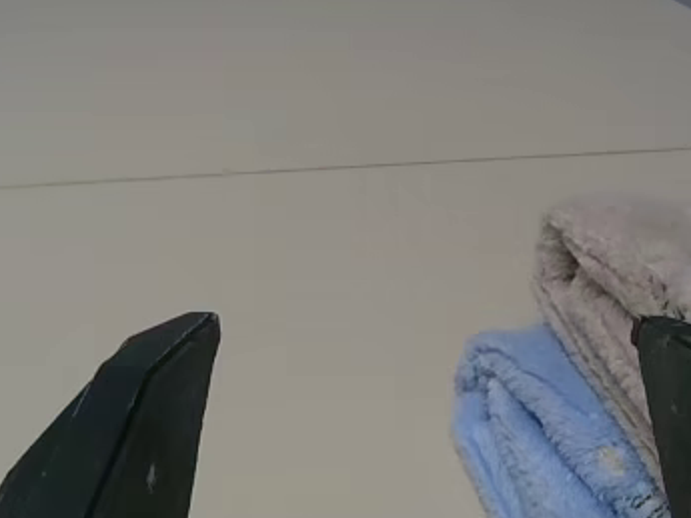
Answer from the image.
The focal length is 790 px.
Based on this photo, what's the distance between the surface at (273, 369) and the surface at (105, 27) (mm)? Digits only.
368
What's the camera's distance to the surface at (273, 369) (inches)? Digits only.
10.2
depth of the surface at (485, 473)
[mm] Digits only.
201
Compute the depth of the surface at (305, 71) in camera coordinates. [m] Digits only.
0.464
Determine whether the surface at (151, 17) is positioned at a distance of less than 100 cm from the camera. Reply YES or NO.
YES
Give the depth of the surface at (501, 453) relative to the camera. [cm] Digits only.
19.7
